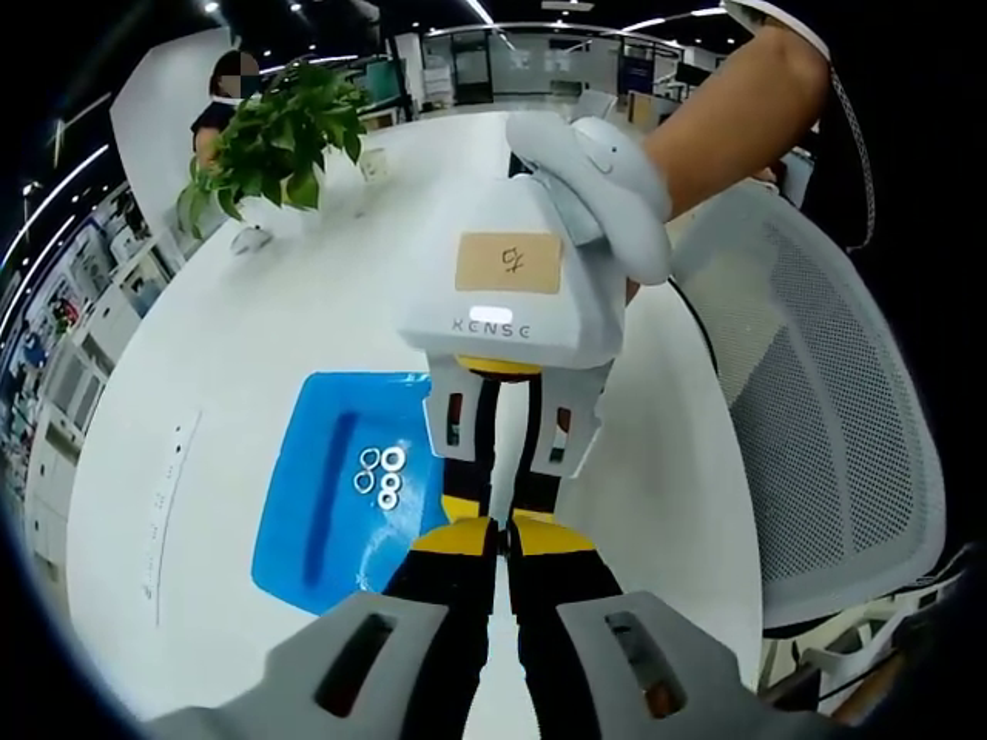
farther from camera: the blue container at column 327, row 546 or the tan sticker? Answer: the blue container
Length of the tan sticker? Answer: approx. 2.5 cm
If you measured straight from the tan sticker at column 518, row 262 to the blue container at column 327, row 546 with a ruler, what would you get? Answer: approx. 23.5 cm
